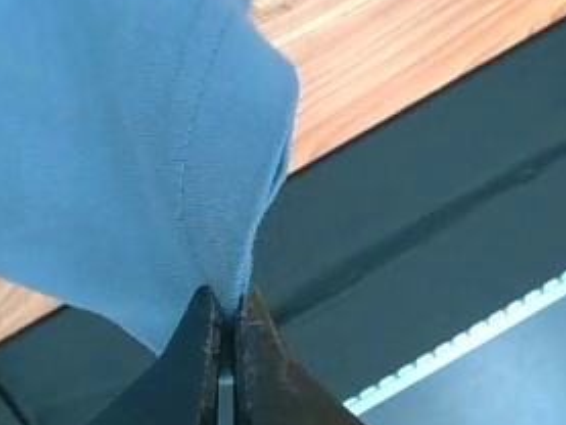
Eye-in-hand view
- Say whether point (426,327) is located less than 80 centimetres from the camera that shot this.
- Yep
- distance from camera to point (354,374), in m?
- Its depth is about 0.399 metres.
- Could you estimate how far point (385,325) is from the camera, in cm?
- 39.6 centimetres, roughly.
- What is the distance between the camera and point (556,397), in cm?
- Its depth is about 43.4 centimetres.
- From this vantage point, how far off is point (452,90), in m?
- Estimated at 0.370 metres.
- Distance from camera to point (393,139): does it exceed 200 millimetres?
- Yep
